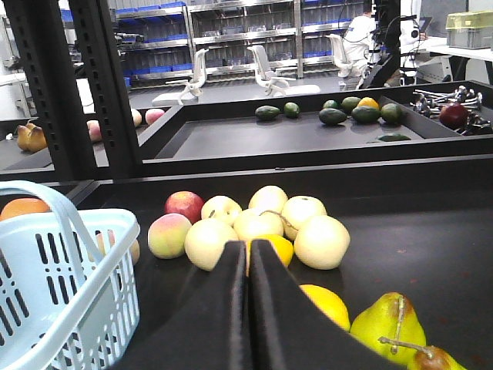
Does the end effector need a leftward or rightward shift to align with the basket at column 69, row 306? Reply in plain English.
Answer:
With the gripper as reference, the basket at column 69, row 306 sits to the left.
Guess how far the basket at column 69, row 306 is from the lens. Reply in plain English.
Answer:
The range from the camera to the basket at column 69, row 306 is 12.8 inches.
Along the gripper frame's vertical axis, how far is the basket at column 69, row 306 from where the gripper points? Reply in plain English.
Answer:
Relative to where the jaws point in the wrist view, the basket at column 69, row 306 is 5.9 inches down.
